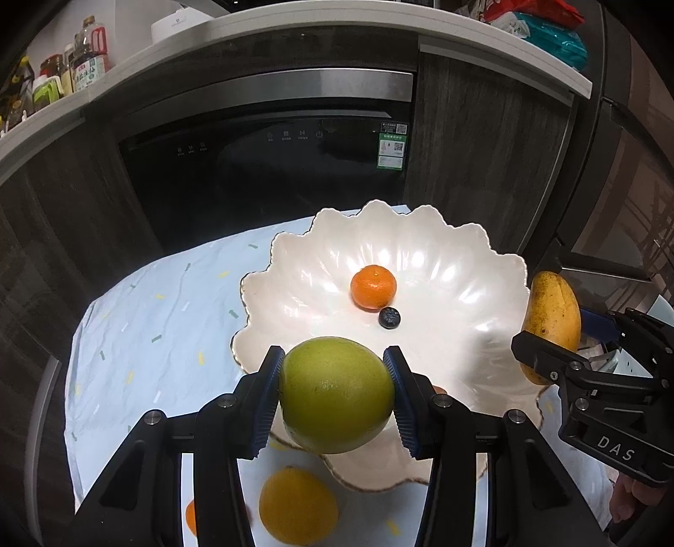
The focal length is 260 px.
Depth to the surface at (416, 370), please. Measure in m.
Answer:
0.220 m
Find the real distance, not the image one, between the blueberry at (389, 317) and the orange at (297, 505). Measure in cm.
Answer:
18.3 cm
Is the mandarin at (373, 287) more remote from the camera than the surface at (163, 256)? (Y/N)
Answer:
N
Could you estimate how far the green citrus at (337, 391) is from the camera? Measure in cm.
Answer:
7.7 cm
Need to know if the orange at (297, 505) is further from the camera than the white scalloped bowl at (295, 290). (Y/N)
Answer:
N
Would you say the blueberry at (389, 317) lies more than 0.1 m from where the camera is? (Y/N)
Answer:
Y
